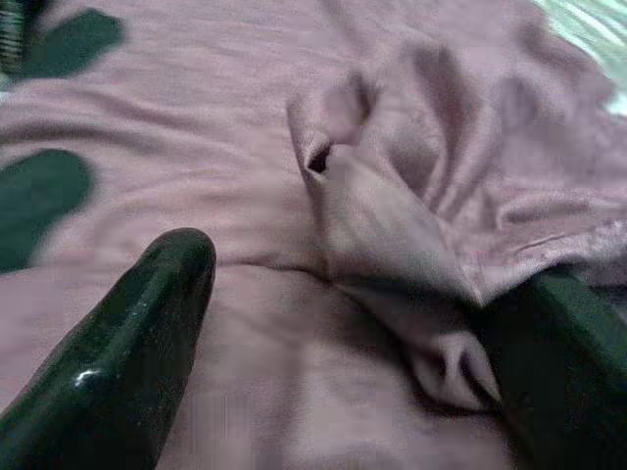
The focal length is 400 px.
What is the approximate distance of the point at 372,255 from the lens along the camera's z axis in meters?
0.070

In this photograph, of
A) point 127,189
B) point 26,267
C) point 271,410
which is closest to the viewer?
point 271,410

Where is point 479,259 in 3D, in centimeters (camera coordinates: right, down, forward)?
(3.1, 0.5, 7.5)

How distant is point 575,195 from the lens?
3.54 inches

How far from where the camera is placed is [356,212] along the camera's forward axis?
7.0cm

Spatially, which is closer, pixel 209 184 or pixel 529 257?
pixel 529 257

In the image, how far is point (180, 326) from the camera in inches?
3.03

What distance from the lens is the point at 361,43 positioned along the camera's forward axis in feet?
0.893

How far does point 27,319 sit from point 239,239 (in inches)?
2.56

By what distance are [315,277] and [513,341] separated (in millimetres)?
65

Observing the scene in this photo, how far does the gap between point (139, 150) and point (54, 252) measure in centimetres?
6.0

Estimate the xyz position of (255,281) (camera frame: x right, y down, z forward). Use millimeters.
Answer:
(-18, 15, 123)

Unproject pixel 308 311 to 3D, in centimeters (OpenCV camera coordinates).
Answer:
(-0.2, 2.2, 11.2)

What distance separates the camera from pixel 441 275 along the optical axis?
0.071 m

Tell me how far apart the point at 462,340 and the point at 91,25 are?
29.0 centimetres

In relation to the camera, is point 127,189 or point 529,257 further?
point 127,189

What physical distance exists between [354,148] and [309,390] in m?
0.056

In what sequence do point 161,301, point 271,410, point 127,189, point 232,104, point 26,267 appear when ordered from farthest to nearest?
point 232,104 > point 127,189 > point 26,267 > point 271,410 > point 161,301

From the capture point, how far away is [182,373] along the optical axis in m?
0.079

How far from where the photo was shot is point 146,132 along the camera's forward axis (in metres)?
0.182

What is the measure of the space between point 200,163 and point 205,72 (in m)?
0.084

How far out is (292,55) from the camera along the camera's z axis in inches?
9.94
